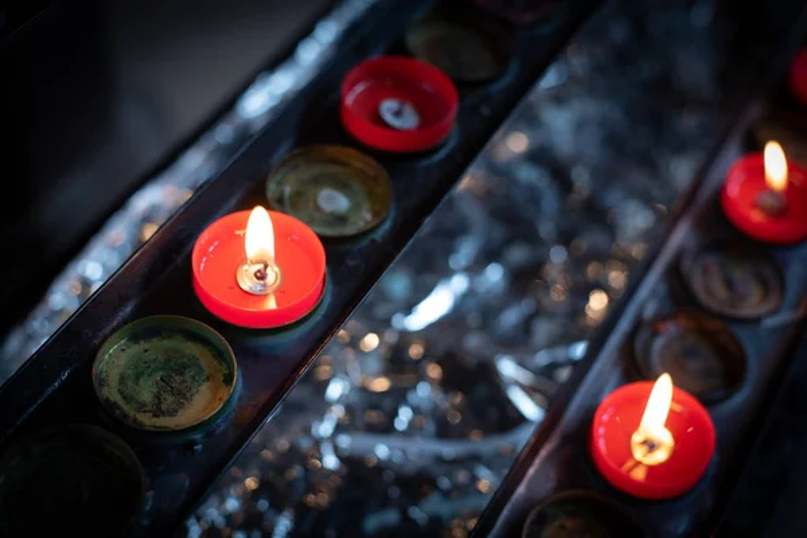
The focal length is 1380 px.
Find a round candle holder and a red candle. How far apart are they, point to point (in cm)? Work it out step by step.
Round candle holder: pixel (166, 374), depth: about 39.3 cm
Red candle: pixel (258, 269), depth: about 41.2 cm
Offset across the image: about 3.9 cm
Depth offset = 41.2 - 39.3 = 1.9 cm
Straight-line distance = sqrt(offset across the image^2 + depth offset^2) = sqrt(3.9^2 + 1.9^2) = 4.3 cm
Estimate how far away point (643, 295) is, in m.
0.46
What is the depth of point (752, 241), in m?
0.49
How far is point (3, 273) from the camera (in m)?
0.51
